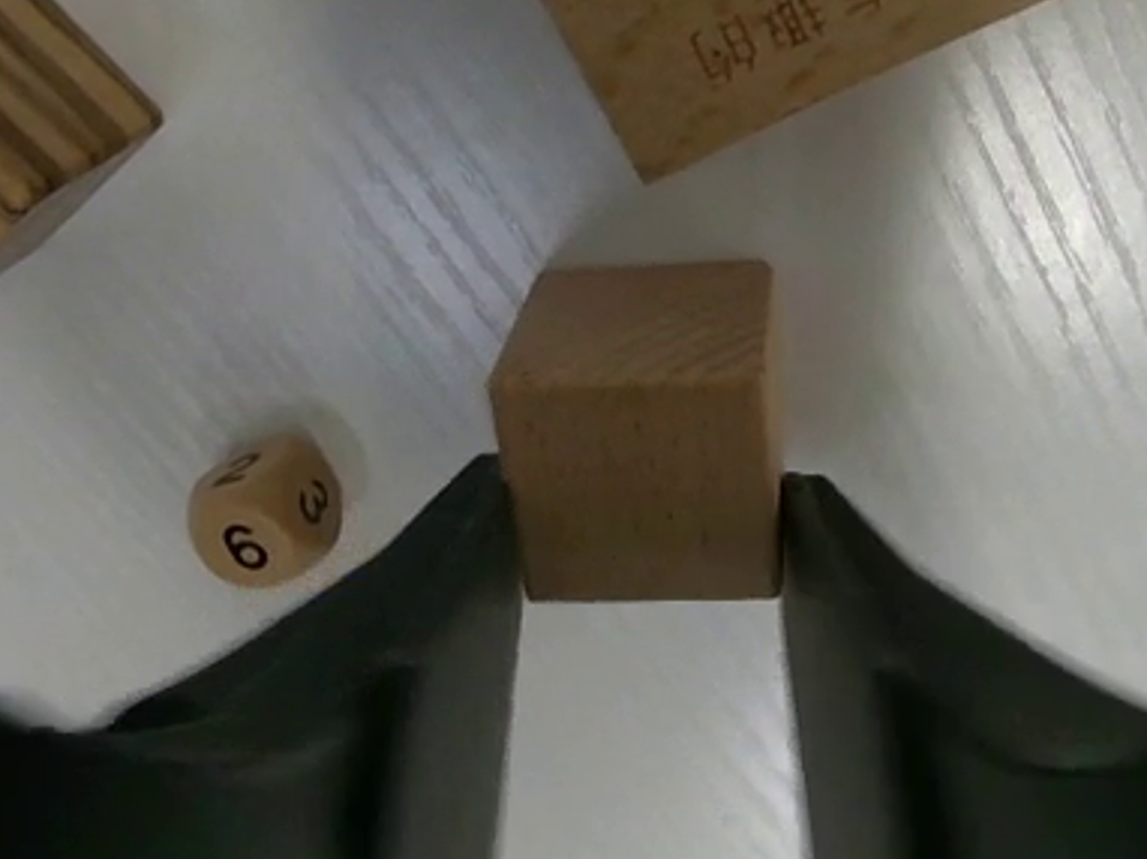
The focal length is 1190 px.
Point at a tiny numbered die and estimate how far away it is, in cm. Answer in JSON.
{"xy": [265, 512], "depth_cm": 15.5}
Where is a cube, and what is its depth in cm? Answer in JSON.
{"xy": [632, 388], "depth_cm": 12.5}
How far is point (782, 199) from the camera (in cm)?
14.3
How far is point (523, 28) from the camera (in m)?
0.14
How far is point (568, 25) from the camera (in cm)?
10.8
